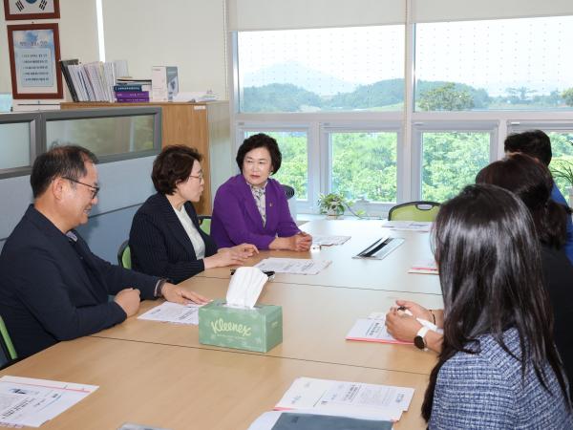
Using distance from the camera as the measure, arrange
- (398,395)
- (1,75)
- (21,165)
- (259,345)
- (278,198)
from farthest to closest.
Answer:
(1,75) > (278,198) > (21,165) > (259,345) > (398,395)

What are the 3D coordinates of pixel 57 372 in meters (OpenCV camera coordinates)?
(-0.67, 0.46, 1.99)

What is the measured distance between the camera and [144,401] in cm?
177

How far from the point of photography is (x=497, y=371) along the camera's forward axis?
4.26 feet

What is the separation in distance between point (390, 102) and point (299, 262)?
2717mm

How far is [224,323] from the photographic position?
2.13 meters

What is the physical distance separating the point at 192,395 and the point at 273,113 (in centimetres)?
441

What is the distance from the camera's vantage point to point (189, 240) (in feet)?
11.1

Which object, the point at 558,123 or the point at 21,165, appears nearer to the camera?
the point at 21,165

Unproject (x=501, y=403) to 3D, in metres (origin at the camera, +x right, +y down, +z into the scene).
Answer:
(0.41, 0.36, 1.29)

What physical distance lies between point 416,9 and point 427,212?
5.92 feet

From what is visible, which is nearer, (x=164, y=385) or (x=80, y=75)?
(x=164, y=385)

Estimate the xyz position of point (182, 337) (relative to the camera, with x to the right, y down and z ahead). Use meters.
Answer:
(-0.34, 0.41, 2.25)

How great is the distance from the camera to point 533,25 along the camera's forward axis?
5.19m

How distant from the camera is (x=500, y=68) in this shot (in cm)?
532

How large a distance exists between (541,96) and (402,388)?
4.07 m

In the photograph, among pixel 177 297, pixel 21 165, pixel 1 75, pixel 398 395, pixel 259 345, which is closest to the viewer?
pixel 398 395

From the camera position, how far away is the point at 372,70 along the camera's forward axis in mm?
5645

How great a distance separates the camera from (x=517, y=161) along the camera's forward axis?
229 centimetres

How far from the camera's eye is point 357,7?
5.52m

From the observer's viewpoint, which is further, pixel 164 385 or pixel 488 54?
pixel 488 54

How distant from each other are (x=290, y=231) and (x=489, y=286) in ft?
9.14

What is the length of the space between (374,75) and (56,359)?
4156mm
